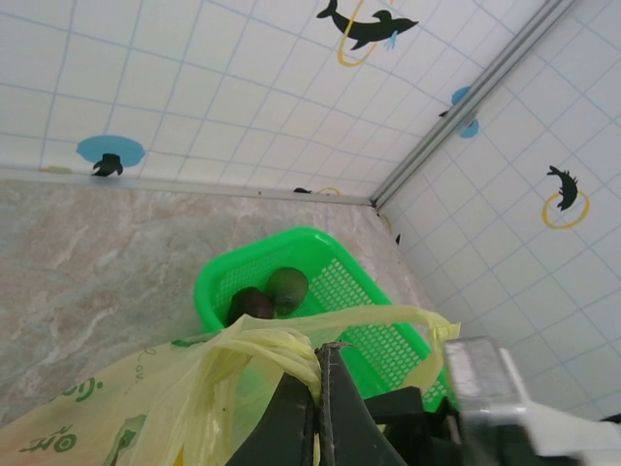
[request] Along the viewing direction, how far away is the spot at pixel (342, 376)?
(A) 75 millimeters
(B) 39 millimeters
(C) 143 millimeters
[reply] (A) 75 millimeters
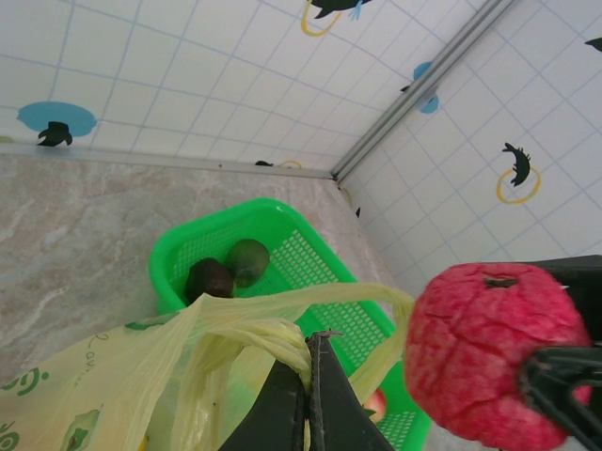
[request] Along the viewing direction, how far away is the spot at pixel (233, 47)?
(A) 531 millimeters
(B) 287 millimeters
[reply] (A) 531 millimeters
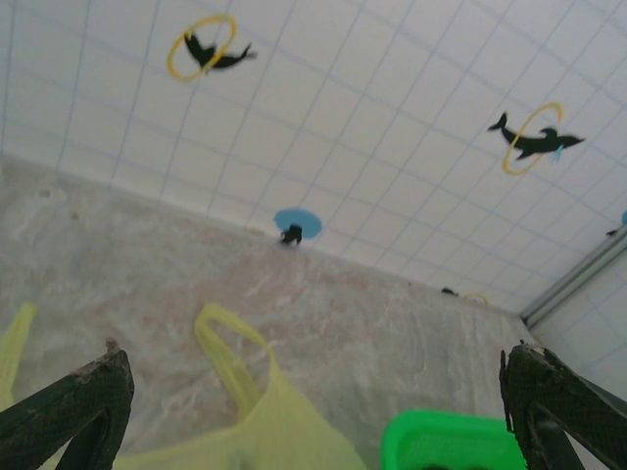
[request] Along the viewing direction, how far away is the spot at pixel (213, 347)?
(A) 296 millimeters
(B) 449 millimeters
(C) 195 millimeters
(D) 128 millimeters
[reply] (B) 449 millimeters
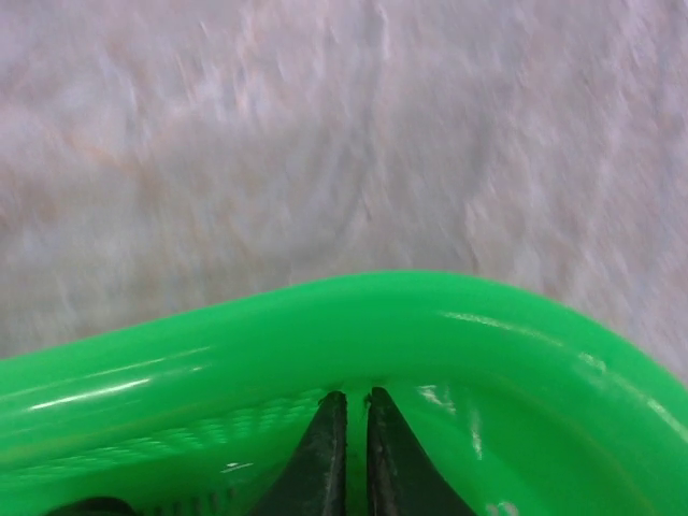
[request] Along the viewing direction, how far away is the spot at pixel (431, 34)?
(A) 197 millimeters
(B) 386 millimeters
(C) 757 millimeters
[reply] (A) 197 millimeters
